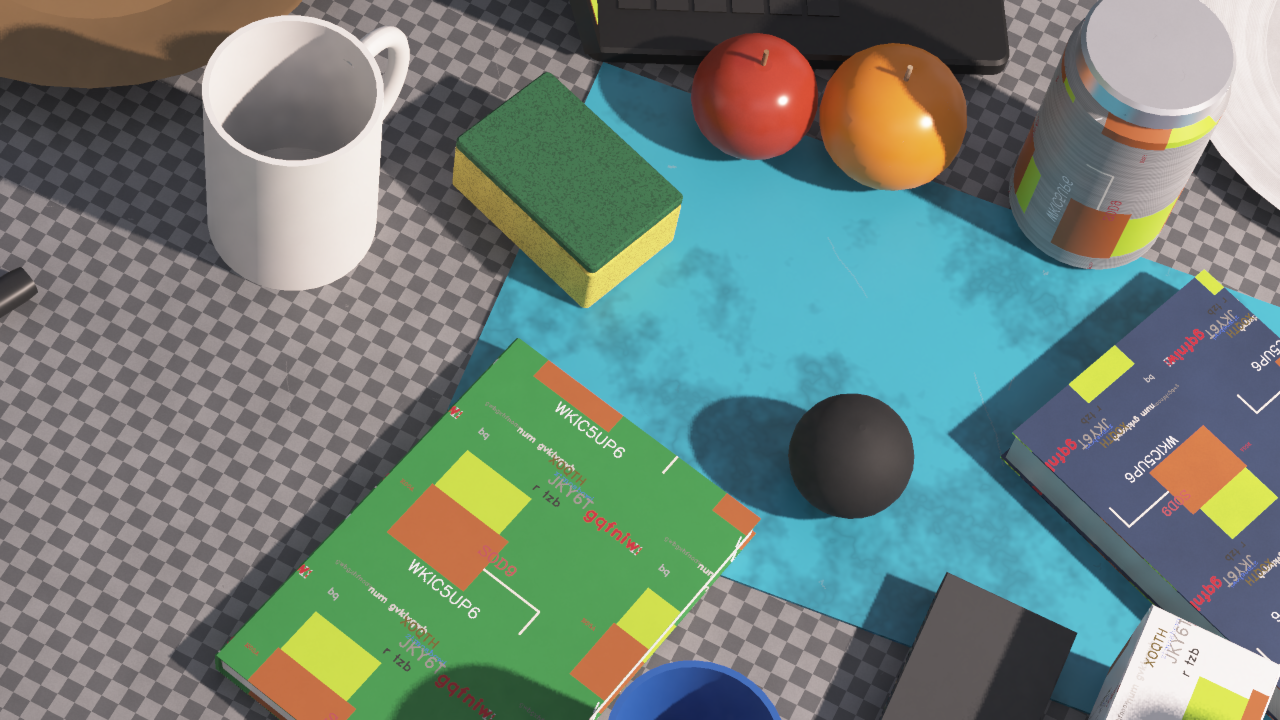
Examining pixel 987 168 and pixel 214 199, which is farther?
pixel 987 168

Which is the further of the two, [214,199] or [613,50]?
[613,50]

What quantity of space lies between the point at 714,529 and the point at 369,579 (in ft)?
0.511

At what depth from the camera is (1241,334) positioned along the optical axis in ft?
4.409

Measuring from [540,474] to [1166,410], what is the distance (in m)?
0.293

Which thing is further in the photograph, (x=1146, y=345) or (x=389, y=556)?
(x=1146, y=345)

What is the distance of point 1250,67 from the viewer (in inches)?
56.84

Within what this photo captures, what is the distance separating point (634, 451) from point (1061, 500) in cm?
19.9

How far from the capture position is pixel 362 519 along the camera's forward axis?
125.9 cm

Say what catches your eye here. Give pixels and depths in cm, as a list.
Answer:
- ball (851,456): 125.9 cm
- mug (289,116): 133.8 cm

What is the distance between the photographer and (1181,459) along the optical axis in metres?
1.308

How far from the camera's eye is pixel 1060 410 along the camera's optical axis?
131.3 cm

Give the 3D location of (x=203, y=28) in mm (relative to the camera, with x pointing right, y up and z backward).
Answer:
(-211, 160, -1376)

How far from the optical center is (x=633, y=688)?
3.782 feet

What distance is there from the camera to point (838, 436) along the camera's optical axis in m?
1.262

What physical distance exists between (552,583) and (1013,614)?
0.205 metres

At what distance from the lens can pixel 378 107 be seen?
4.114 ft

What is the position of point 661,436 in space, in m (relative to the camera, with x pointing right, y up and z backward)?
(0.010, -0.035, -1.313)
